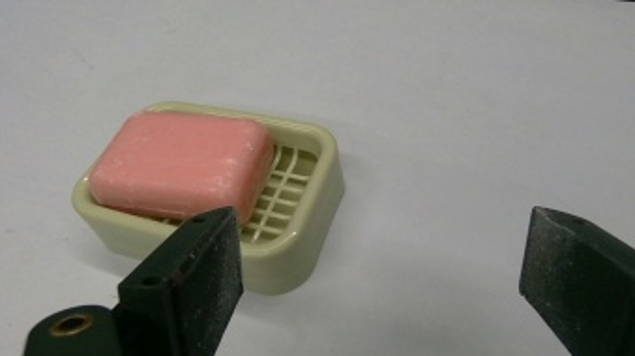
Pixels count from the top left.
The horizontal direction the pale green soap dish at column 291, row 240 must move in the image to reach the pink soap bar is left.
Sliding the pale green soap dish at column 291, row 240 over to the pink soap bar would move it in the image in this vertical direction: up.
